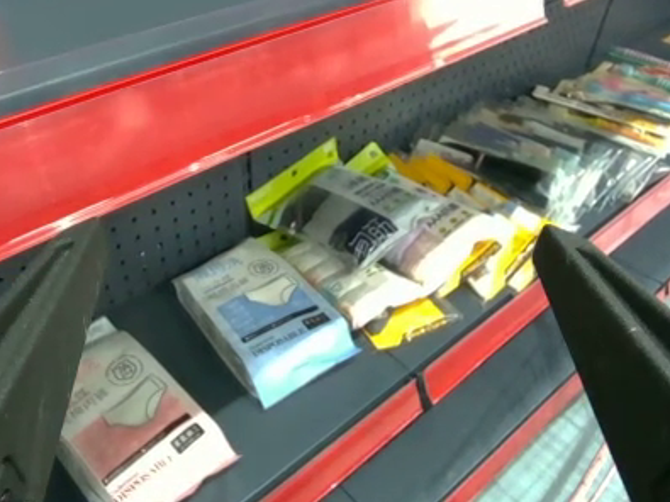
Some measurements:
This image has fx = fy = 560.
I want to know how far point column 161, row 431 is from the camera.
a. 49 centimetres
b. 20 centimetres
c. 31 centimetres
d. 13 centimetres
a. 49 centimetres
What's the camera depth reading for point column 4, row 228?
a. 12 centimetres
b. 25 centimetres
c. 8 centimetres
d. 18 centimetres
d. 18 centimetres
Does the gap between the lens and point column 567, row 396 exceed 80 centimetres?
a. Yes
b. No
a. Yes
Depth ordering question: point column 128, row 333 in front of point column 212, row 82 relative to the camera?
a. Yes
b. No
b. No
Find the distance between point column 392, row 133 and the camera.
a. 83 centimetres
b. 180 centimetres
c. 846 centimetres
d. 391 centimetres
a. 83 centimetres
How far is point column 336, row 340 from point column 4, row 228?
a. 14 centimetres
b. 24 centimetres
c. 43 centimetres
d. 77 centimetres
c. 43 centimetres
